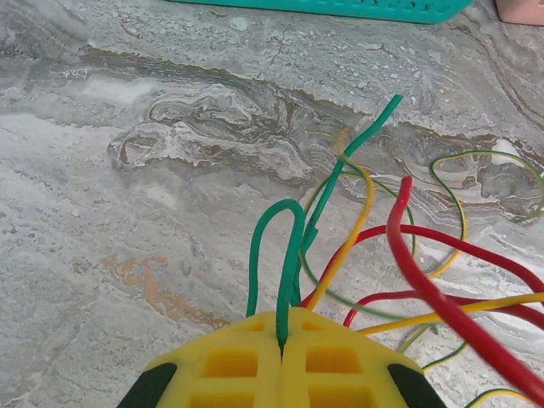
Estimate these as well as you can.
How far does the camera sit from point (428, 323) in inches?
About 6.5 inches
Is point (138, 109) less than 10 inches out from the lens?
Yep
What depth would a depth sensor at the camera report for point (377, 280) in inches?
About 6.6 inches
How far away does point (190, 69) sit from the point where this was shot in inches?
About 7.4 inches
For this image, is point (16, 79) less than 10 inches away from the camera?
Yep
At what distance from the camera does point (275, 80) appear in inches?
About 7.6 inches
Let me check the distance from point (190, 69) to point (275, 80). I need it in inches.
About 1.9 inches
